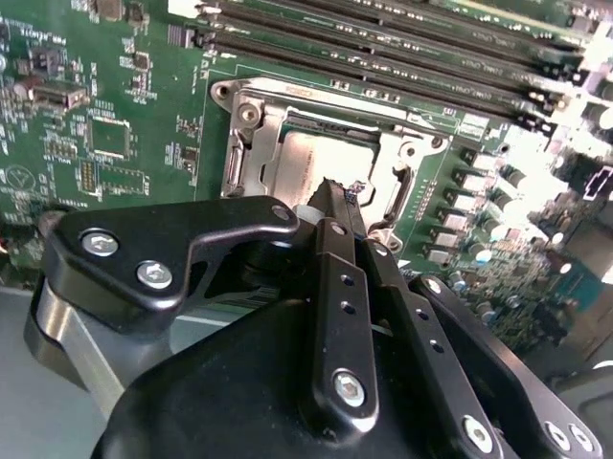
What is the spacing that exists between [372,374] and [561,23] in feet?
0.513

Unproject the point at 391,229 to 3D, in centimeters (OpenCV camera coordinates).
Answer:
(4.1, 0.1, 18.3)

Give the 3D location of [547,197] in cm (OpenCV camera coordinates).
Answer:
(11.8, -1.5, 18.3)

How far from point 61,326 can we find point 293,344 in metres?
0.045

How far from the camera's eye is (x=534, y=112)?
0.154m

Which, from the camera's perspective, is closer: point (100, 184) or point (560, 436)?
point (560, 436)

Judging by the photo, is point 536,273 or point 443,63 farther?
point 536,273

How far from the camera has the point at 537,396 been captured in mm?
86

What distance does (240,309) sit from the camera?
0.209 m

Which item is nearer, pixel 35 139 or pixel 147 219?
pixel 147 219

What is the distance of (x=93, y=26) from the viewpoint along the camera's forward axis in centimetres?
14.0

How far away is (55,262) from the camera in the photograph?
0.068 meters

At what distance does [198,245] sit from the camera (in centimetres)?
8.6

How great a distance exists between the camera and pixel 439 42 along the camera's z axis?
0.144m

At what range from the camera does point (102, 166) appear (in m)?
0.169

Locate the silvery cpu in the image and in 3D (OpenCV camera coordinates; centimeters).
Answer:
(308, 159), at (0.2, -2.9, 16.1)

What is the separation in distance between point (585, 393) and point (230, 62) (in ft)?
0.722

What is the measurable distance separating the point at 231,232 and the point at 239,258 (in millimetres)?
15
